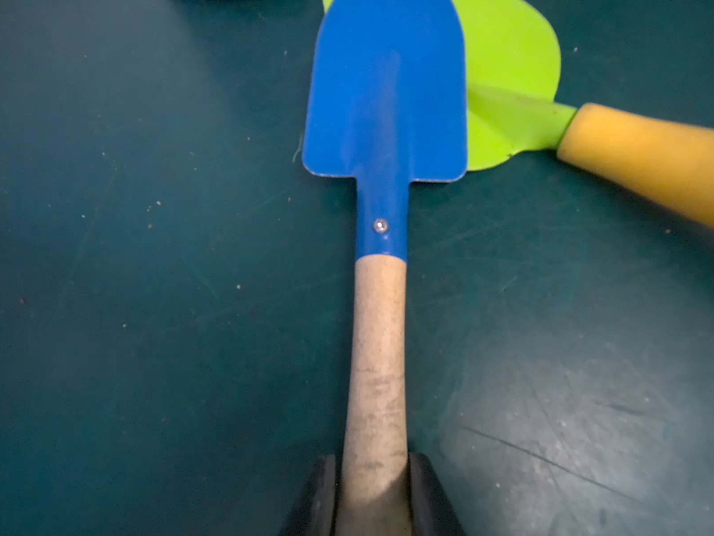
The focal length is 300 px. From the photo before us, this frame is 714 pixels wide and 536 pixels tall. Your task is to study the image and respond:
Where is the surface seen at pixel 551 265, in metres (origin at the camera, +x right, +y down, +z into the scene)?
(0.069, -0.001, 0.102)

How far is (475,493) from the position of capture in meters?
0.087

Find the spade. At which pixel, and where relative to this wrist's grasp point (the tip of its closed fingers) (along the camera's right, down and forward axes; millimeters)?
(385,93), offset (5, -119, 29)

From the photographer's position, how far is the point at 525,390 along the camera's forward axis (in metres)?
0.093

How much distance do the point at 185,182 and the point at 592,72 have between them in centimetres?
17.4

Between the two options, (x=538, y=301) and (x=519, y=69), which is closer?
(x=538, y=301)

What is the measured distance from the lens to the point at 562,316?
0.318ft

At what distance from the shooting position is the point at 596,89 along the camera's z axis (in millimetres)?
115

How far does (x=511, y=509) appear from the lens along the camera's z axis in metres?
0.084

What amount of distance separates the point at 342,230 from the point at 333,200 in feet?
0.043

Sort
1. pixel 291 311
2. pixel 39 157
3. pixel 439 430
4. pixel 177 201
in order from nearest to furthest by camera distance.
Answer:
pixel 439 430 → pixel 291 311 → pixel 177 201 → pixel 39 157

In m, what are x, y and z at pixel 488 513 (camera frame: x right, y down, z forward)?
(0.040, 0.070, 0.085)

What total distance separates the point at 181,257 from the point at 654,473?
18.0 cm

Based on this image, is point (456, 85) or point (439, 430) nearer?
point (439, 430)

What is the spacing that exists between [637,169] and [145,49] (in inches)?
8.72

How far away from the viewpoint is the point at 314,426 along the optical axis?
0.100 meters

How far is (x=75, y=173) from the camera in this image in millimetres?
152

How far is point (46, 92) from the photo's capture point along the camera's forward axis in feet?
0.555
